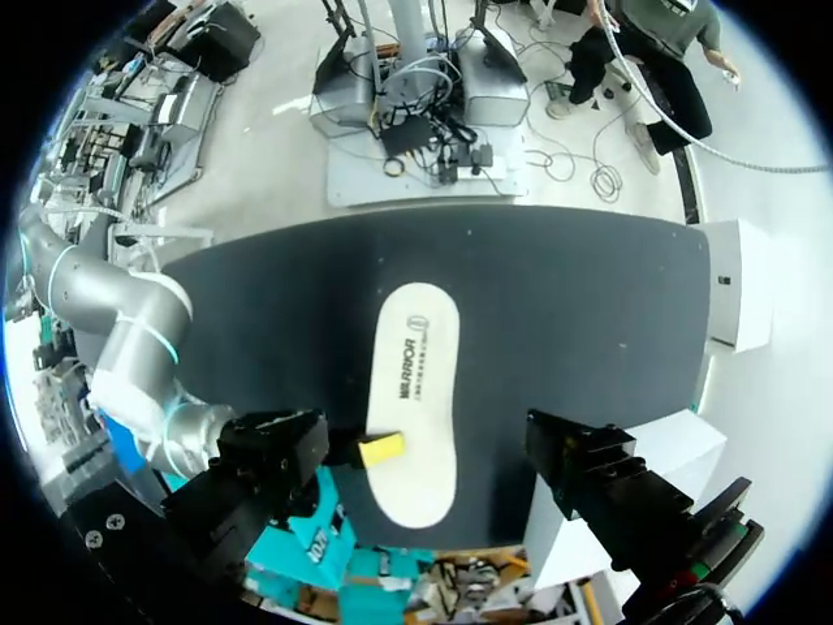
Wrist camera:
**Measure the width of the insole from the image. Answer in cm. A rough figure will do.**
Best guess: 7 centimeters.

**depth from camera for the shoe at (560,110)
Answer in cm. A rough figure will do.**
Close to 90 centimeters.

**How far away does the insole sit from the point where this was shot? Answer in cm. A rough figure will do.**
It's roughly 22 centimeters from the lens.

